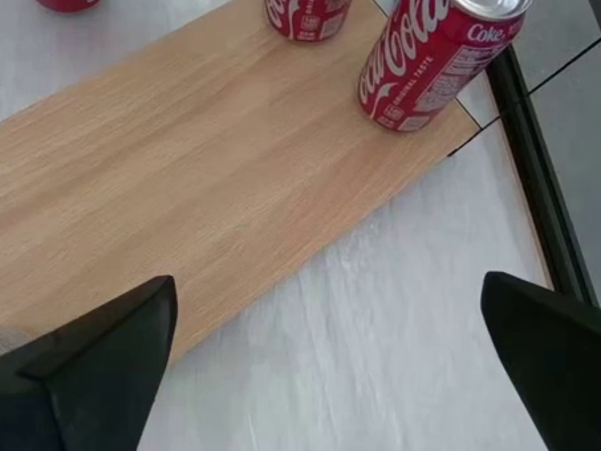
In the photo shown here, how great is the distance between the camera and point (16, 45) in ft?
1.121

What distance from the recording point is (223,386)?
0.307 m

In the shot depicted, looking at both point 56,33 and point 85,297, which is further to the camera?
point 56,33

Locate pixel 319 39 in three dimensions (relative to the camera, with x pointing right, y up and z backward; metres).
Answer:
(0.014, 0.143, -0.329)

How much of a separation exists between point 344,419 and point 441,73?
0.809ft

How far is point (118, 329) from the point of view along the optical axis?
0.244 feet

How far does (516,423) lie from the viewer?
0.340m

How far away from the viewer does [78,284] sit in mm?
265

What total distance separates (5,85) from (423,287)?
0.374m

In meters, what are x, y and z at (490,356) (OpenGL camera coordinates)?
(0.153, -0.106, -0.350)

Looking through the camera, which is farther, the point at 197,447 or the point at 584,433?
the point at 197,447

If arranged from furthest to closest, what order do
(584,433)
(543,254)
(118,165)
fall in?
(543,254) → (118,165) → (584,433)

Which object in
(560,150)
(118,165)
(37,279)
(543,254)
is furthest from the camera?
(560,150)

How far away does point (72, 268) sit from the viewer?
0.873 feet

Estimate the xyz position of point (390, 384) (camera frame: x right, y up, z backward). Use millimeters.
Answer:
(69, -122, -330)

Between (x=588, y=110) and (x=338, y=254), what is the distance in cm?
156.3

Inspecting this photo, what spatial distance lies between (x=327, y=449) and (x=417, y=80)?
261 millimetres

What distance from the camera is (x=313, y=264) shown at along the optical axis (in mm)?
341

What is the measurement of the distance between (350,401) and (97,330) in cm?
28.4

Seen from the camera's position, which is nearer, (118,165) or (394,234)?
(118,165)

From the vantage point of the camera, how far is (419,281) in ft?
1.162

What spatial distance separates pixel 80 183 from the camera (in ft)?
0.914

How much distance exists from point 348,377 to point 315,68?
0.238 meters
